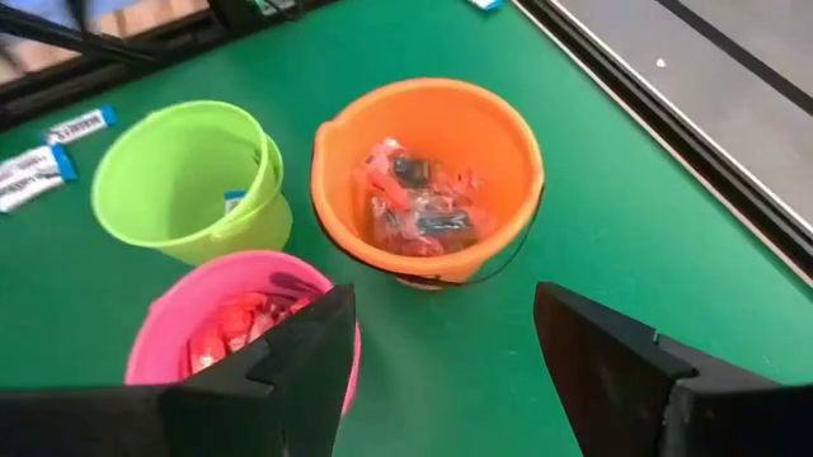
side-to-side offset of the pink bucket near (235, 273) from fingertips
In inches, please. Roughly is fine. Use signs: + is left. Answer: 6
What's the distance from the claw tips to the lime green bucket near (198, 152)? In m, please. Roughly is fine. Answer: 0.39
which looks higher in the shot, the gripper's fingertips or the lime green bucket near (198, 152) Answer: the lime green bucket near (198, 152)
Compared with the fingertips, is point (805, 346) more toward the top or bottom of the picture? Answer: bottom
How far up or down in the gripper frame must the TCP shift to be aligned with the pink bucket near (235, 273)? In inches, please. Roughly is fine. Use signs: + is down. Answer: 3
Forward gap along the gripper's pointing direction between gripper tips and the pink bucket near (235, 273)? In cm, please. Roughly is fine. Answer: 18
